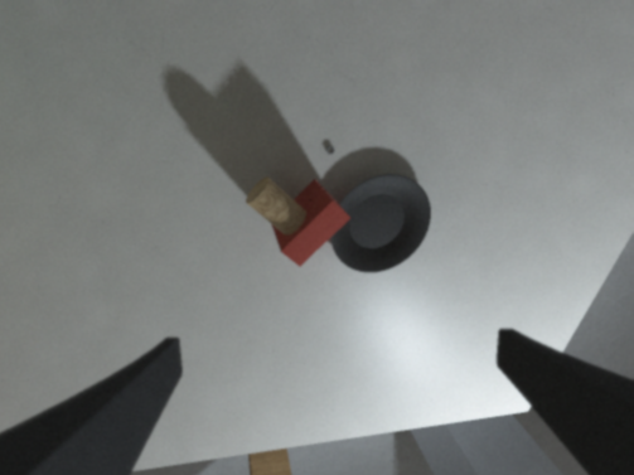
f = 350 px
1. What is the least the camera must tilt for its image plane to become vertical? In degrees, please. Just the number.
59
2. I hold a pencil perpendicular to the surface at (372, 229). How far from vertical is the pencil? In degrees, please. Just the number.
0
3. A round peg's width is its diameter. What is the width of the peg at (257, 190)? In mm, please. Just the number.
37
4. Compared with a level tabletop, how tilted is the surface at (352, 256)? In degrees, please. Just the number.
28
